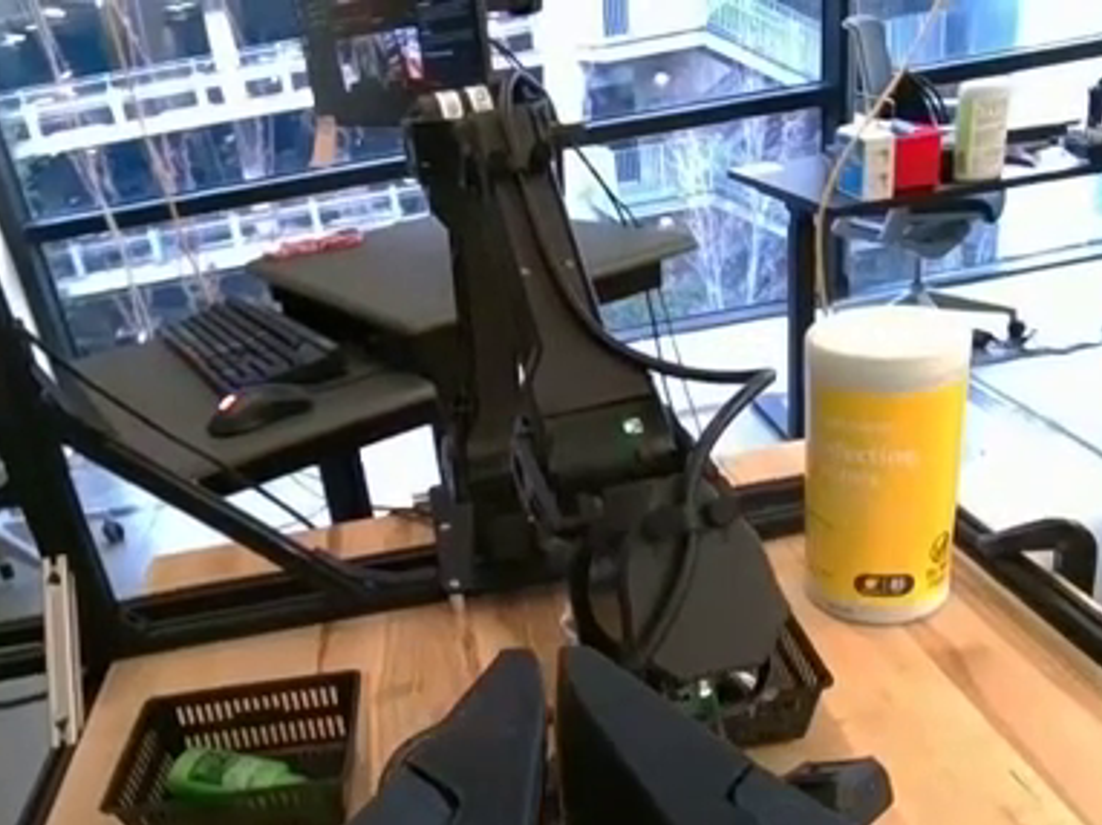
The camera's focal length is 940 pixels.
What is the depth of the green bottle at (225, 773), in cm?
65.7
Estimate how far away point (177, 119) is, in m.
3.439
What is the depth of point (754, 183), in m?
2.599
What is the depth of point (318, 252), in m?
1.565
